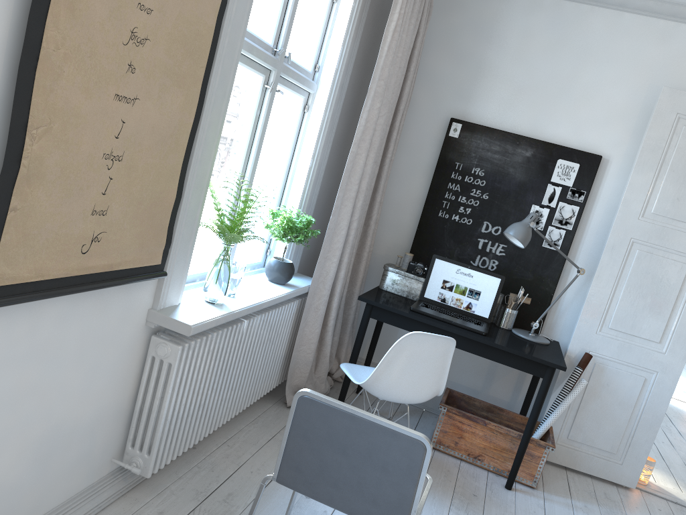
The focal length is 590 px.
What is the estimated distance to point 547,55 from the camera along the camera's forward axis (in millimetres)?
3671

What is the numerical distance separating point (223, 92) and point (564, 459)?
3021 mm

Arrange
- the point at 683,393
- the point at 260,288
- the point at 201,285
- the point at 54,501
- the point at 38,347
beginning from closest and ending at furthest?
the point at 38,347 → the point at 54,501 → the point at 201,285 → the point at 260,288 → the point at 683,393

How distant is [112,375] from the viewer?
207 centimetres

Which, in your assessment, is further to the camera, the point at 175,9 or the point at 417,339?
the point at 417,339

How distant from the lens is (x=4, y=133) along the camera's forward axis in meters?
1.35

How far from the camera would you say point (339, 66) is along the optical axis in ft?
10.4

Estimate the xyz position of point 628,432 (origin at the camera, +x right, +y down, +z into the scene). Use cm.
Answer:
(175, 100, 365)

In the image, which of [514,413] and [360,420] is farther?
[514,413]

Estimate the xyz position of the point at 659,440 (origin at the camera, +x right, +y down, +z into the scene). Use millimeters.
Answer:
(2584, 1407, 4849)

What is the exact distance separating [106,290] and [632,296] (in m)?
2.97

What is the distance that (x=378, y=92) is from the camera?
3.18m

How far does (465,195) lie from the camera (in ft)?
12.6

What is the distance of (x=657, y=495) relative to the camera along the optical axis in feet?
12.2

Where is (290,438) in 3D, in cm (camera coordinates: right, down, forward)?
(-16, 51, 178)

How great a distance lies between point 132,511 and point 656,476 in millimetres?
3493

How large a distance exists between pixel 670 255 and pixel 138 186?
304 cm

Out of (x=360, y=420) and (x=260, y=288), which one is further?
(x=260, y=288)

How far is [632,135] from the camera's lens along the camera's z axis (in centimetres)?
358

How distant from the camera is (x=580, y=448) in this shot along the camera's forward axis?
3698mm

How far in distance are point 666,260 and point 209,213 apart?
104 inches

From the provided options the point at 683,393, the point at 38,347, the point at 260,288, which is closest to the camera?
the point at 38,347

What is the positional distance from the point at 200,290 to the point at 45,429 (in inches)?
35.7
